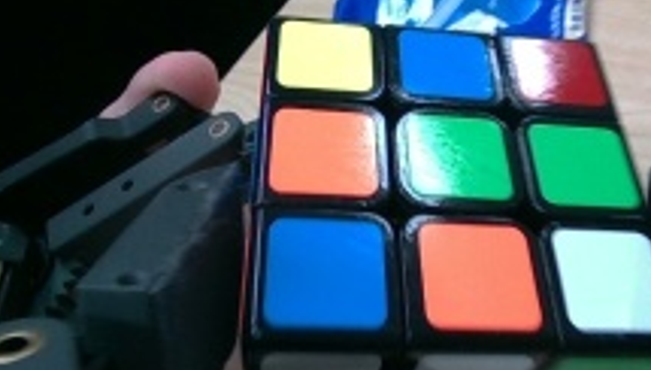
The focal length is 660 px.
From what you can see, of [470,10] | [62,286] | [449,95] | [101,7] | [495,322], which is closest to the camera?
[495,322]

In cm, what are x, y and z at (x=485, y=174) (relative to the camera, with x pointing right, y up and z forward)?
(2.2, 0.1, 8.8)

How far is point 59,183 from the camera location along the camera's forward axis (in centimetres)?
16.2

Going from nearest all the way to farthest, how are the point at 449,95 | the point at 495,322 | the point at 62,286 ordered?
the point at 495,322
the point at 449,95
the point at 62,286

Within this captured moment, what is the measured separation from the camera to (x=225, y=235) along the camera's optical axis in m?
0.086

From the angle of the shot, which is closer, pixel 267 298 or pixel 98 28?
pixel 267 298

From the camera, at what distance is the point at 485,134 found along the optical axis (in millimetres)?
92

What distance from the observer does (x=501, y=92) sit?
0.098m

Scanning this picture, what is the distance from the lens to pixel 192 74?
0.168 metres

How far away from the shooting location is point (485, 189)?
87 millimetres

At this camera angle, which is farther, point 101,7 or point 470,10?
point 101,7

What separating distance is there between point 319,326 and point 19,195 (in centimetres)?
10.4

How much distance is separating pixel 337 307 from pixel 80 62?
0.720 meters

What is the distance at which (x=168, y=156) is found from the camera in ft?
0.506

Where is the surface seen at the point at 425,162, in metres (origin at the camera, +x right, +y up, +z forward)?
(0.014, 0.003, 0.088)

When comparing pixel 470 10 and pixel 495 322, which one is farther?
pixel 470 10

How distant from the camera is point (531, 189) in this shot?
0.087 metres

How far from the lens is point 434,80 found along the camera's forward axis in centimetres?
9.8

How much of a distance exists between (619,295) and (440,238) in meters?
0.024

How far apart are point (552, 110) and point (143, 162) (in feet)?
0.316

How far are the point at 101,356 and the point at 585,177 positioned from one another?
6.5cm

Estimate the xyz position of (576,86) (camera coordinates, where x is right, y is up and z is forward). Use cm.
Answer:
(3.9, 1.5, 9.9)

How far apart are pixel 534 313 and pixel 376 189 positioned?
0.025m
